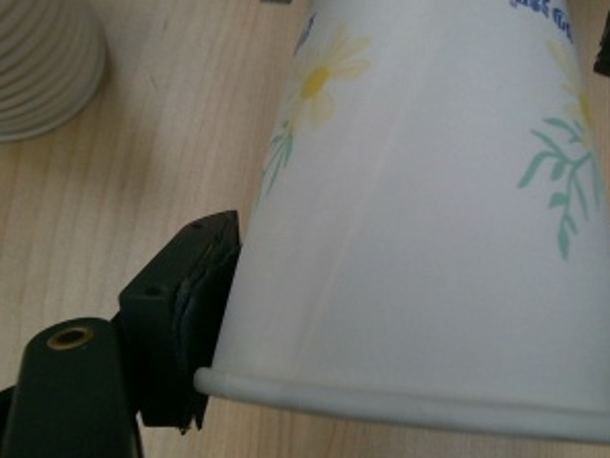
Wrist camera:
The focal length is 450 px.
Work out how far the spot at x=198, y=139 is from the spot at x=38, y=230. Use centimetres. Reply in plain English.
Between the spot at x=198, y=139 and the spot at x=38, y=230, the distance is 6.5 centimetres.
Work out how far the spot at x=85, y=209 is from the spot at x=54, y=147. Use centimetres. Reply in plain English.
Between the spot at x=85, y=209 and the spot at x=54, y=147, the distance is 2.6 centimetres.
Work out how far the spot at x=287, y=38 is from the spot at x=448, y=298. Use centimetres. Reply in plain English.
Between the spot at x=287, y=38 and the spot at x=448, y=298, the distance is 16.4 centimetres.
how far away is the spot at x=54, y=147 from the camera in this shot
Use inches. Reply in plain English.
The spot at x=54, y=147 has a depth from the camera of 6.9 inches.
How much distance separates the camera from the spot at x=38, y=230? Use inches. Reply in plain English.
In camera coordinates, the spot at x=38, y=230 has a depth of 6.6 inches.
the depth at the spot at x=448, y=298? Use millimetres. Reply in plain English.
From where the picture was taken, the spot at x=448, y=298 is about 55 millimetres away.
